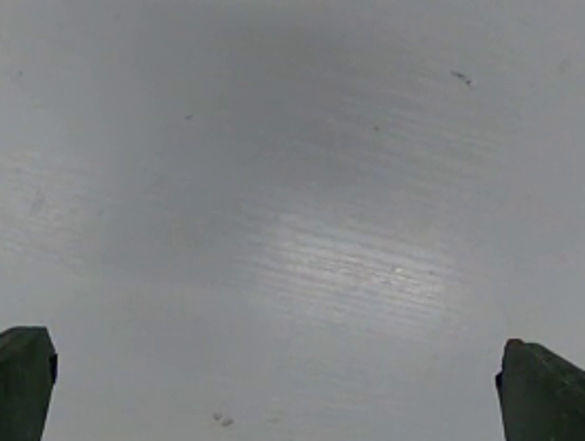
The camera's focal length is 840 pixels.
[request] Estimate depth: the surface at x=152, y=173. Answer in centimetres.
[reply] 27.9
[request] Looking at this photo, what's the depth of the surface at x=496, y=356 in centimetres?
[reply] 34.5
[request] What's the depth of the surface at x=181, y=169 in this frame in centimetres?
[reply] 28.0
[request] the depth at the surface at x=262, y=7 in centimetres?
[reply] 26.3
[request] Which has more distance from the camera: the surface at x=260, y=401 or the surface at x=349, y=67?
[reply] surface at x=260, y=401
